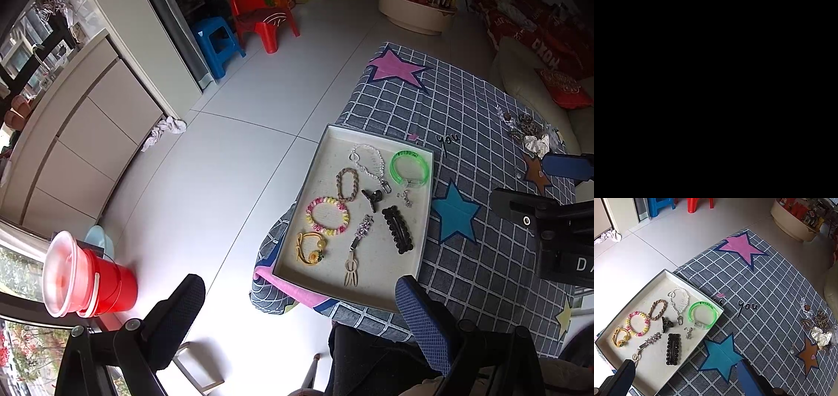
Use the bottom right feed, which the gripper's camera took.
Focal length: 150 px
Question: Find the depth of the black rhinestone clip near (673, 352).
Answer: Somewhere near 0.319 metres.

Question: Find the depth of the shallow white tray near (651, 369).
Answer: Somewhere near 0.293 metres.

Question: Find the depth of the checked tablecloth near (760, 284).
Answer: Somewhere near 0.491 metres.

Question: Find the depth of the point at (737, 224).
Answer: Somewhere near 1.621 metres.

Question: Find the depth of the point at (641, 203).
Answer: Somewhere near 1.181 metres.

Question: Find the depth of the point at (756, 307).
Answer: Somewhere near 0.444 metres.

